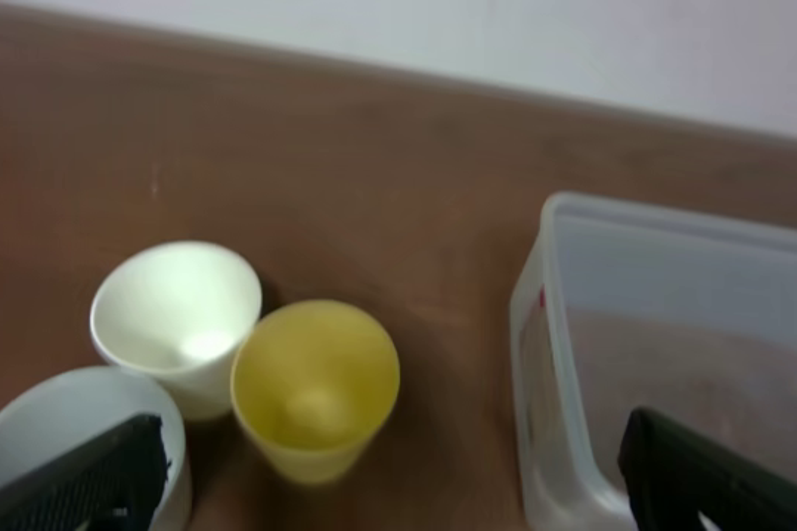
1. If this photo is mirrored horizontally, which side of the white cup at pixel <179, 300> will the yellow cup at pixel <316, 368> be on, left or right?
left
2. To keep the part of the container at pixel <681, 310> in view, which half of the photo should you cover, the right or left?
left
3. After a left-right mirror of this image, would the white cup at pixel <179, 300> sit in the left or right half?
right
